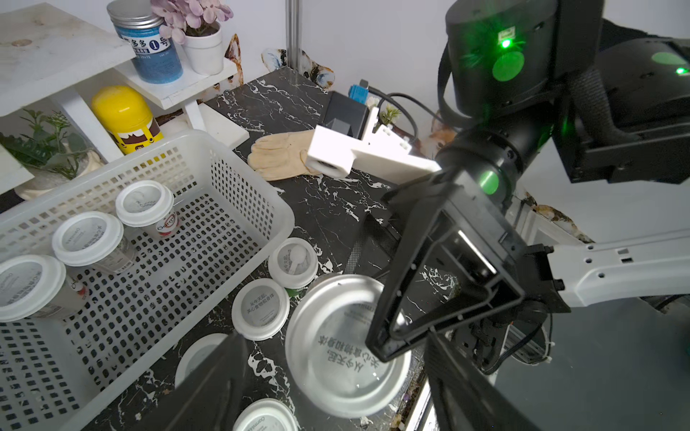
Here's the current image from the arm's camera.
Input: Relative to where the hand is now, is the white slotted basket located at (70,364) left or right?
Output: I'd say left.
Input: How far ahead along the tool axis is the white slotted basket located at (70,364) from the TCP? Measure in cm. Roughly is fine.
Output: Estimated 12 centimetres.
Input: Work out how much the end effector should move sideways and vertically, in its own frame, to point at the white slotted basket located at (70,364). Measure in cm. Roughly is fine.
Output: The gripper should go 33 centimetres to the left and 21 centimetres down.
